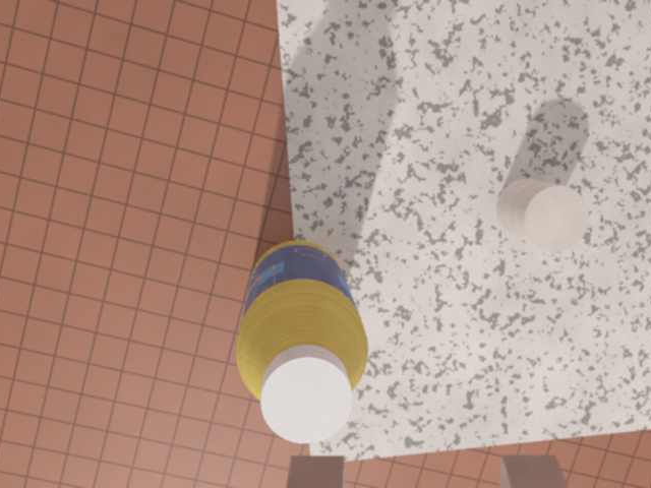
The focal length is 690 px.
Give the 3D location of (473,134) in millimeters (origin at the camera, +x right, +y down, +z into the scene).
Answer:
(82, -61, 378)

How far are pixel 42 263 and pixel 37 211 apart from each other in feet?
0.09

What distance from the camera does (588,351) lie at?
0.40m

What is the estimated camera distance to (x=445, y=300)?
1.292 feet

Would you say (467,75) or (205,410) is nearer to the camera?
(467,75)

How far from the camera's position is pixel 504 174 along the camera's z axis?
383 mm

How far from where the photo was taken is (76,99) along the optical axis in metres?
0.36

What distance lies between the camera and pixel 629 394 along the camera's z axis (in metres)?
0.41

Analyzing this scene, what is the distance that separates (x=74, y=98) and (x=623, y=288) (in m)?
0.32

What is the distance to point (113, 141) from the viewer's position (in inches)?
14.57

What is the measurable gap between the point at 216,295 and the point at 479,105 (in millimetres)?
180

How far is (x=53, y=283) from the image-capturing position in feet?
1.25

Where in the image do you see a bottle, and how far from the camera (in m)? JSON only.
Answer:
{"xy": [301, 342], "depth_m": 0.245}

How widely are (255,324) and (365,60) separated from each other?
17.2 centimetres

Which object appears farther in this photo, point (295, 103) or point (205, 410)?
point (205, 410)

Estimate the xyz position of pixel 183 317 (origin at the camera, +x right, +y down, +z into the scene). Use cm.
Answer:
(-7.9, 4.1, 38.8)

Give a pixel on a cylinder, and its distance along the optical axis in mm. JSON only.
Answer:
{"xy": [543, 214], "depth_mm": 340}

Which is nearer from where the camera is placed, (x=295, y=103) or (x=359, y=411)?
(x=295, y=103)

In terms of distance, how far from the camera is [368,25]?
365 millimetres
